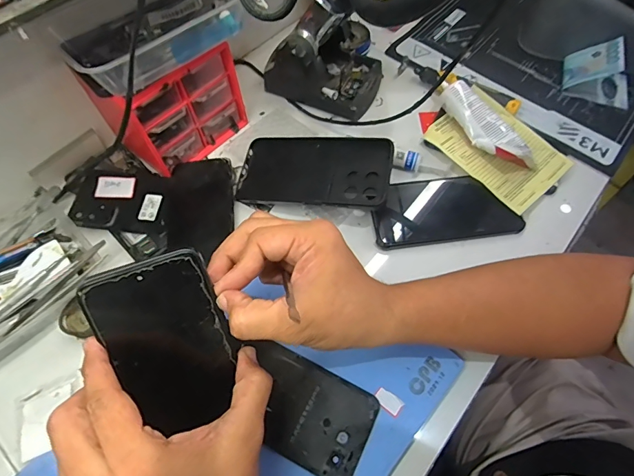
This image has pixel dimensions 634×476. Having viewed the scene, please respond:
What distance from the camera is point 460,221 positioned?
1.422 feet

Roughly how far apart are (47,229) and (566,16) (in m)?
0.69

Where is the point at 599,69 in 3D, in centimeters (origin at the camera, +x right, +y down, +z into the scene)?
(37.0, -22.1, 49.7)

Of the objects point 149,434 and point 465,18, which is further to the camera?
point 465,18

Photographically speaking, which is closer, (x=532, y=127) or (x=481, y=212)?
(x=481, y=212)

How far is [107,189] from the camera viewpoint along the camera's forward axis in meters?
0.45

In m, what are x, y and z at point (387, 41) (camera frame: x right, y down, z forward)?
(0.105, -0.290, 0.579)

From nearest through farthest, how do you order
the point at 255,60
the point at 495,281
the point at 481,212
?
the point at 495,281
the point at 481,212
the point at 255,60

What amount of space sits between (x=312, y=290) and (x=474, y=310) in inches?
5.33

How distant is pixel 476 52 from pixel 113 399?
59.2 cm

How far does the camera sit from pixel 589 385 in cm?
53.0

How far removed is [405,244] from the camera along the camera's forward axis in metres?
0.43

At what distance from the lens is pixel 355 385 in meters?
0.36

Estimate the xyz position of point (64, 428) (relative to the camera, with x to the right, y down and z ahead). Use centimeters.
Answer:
(-13.9, 10.5, 23.8)

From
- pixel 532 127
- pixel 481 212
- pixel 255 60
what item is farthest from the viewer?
pixel 255 60

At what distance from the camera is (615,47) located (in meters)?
0.51

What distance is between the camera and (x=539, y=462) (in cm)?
47.4

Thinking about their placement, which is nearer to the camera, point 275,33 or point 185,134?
point 185,134

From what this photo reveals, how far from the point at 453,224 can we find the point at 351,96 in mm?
213

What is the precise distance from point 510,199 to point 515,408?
0.27m

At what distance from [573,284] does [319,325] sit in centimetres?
22.4

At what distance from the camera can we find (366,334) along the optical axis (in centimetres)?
28.0

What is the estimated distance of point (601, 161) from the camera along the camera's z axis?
1.561ft
